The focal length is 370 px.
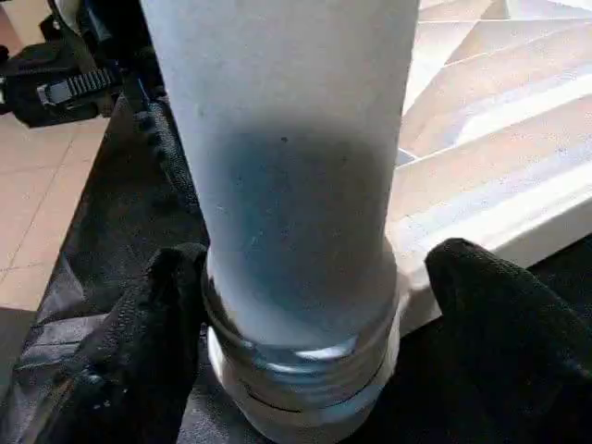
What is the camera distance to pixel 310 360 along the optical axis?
7.8 centimetres

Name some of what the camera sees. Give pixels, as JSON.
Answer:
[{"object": "upright leg", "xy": [286, 176]}]

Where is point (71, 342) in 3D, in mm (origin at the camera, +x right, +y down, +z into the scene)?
(-92, 49, 150)

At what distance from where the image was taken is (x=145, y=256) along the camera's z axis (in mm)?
181

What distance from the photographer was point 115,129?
0.268 meters

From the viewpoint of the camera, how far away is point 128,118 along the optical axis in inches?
10.94

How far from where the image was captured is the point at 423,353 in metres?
0.138

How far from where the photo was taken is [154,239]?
0.190 m

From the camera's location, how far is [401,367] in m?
0.135

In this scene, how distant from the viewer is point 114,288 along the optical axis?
169 mm
